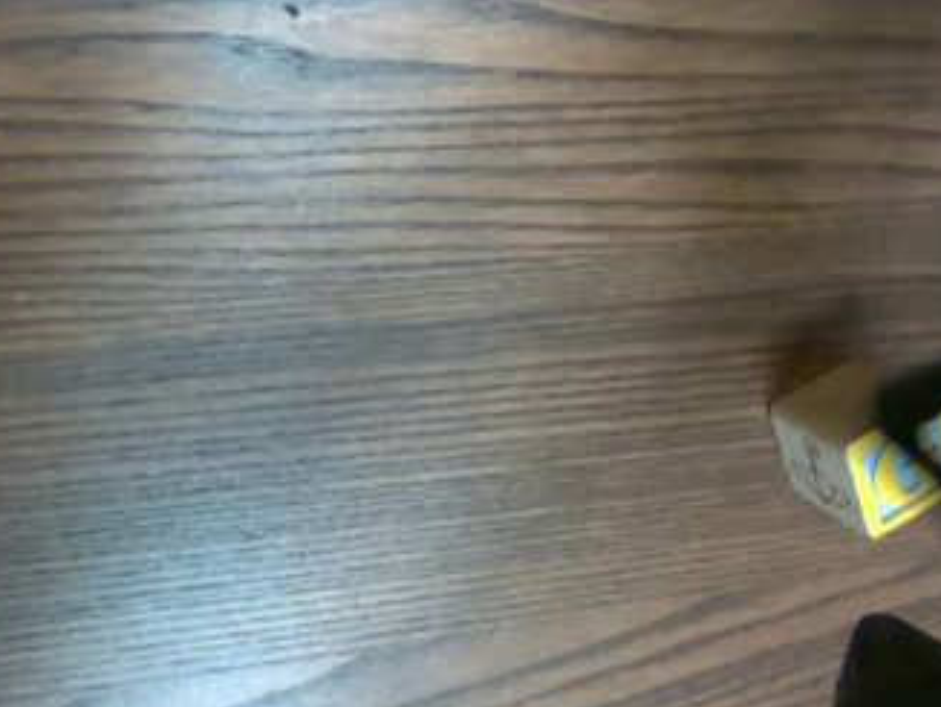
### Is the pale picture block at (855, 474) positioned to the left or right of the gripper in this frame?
right

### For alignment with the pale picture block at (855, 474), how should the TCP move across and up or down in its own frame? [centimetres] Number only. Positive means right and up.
12.8, -5.9

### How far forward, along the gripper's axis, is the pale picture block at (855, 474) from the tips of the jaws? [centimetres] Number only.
12.0

